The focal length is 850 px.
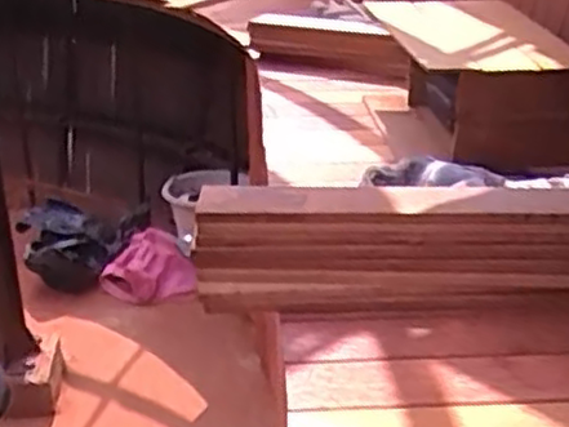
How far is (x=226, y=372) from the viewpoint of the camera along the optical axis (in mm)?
2144

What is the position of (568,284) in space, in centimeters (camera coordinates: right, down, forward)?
(27.6, 6.9, 81.0)

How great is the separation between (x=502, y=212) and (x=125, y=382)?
4.674 feet

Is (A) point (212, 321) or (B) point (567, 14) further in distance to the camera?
(A) point (212, 321)

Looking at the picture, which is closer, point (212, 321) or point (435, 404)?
point (435, 404)

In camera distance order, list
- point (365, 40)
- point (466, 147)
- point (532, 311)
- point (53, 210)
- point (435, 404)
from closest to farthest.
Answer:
point (435, 404), point (532, 311), point (466, 147), point (365, 40), point (53, 210)

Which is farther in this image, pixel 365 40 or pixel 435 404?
pixel 365 40

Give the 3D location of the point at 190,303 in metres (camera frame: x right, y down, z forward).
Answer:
(-0.252, 0.243, 2.297)

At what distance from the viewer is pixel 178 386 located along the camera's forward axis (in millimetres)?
2007

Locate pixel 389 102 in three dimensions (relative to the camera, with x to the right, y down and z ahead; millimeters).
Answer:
(168, -178, 1349)

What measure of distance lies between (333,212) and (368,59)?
736 mm

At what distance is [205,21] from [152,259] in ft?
2.459

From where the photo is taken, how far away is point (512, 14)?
1229 millimetres

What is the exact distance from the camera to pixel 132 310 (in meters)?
2.353

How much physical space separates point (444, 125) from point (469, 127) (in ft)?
0.565

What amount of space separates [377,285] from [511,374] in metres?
0.153

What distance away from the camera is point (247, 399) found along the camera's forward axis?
2.085m

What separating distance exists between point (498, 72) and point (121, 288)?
1.547m

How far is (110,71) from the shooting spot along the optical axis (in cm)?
262.2

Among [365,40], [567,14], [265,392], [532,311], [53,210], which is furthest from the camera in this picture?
[53,210]

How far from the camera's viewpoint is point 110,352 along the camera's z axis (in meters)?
2.131

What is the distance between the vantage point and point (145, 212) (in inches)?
104.42

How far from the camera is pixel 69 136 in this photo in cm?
278.2
